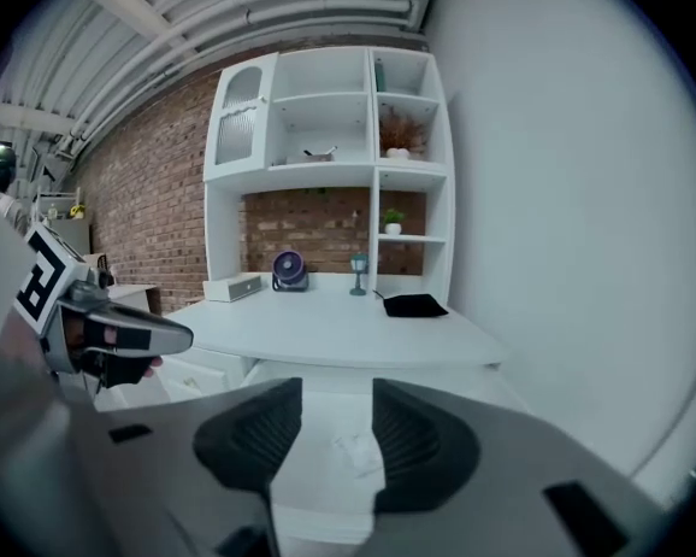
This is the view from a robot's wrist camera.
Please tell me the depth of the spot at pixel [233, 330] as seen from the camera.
around 40.9 cm
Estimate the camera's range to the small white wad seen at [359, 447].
around 24.3 cm
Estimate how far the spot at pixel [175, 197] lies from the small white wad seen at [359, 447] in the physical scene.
around 159.0 cm
